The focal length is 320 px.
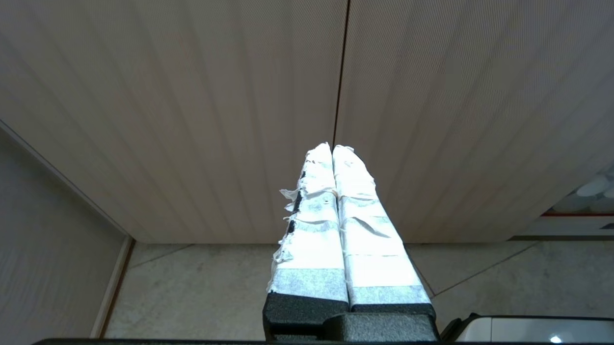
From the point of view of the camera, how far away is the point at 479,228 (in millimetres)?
680

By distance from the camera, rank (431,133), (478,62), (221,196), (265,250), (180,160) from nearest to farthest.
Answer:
(478,62) → (431,133) → (180,160) → (221,196) → (265,250)

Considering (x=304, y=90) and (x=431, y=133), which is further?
(x=431, y=133)

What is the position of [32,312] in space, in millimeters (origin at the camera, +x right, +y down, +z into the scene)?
(-446, 229, 507)

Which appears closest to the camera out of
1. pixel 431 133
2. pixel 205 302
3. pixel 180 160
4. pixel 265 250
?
pixel 431 133

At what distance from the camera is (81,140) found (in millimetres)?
436

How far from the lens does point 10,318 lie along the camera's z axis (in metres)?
0.469

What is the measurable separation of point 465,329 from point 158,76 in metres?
0.514

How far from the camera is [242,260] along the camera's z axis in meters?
0.771

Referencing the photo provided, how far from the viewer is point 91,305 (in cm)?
64.3

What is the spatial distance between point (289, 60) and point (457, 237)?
594mm

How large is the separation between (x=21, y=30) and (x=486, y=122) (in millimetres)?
519

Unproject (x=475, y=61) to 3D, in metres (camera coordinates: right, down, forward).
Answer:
(0.175, -0.116, 0.330)

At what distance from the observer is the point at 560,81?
35.4 centimetres

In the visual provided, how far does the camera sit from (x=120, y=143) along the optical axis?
1.436 ft

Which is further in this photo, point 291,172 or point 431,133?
point 291,172

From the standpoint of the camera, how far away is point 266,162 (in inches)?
18.69

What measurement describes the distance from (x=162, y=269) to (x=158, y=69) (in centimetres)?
57.2

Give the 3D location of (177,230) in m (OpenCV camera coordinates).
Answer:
(-0.278, 0.125, 0.680)

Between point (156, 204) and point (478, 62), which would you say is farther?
point (156, 204)

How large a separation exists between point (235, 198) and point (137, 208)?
198mm

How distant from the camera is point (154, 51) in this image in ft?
1.047

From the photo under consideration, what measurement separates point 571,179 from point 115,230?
911mm
